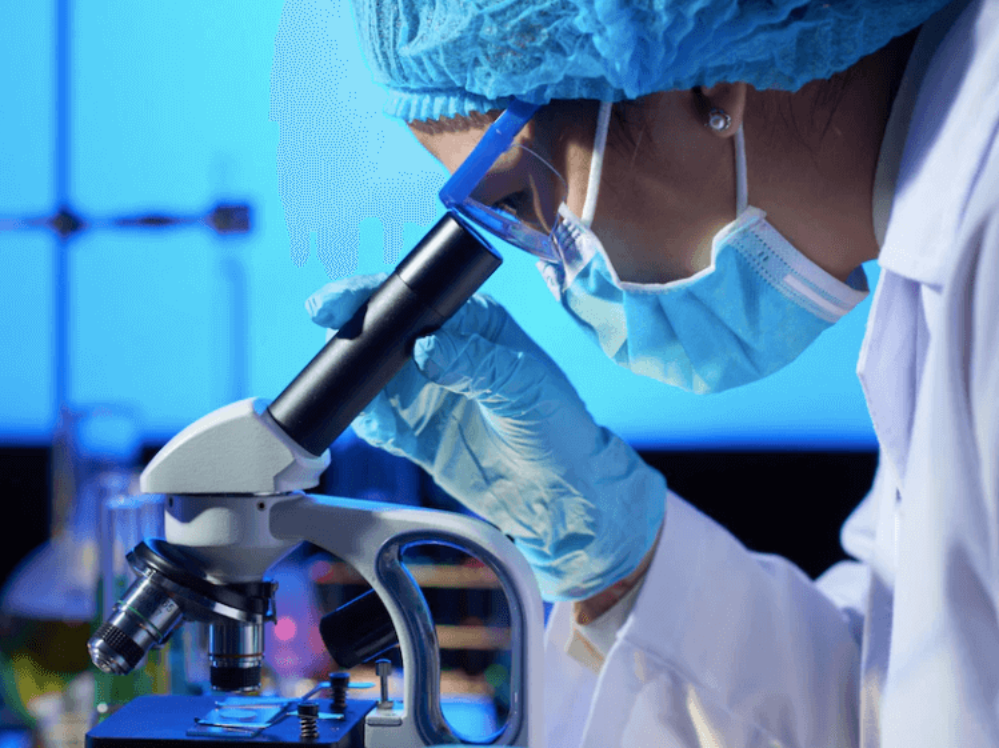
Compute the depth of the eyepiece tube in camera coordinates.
55 centimetres from the camera.

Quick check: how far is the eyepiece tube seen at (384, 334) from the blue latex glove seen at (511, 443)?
Just about 13 centimetres.

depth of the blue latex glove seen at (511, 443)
66 centimetres, roughly.

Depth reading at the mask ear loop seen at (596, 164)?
Roughly 58 centimetres.

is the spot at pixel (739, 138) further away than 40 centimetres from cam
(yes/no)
yes

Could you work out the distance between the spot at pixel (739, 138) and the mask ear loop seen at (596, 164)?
Roughly 5 centimetres.

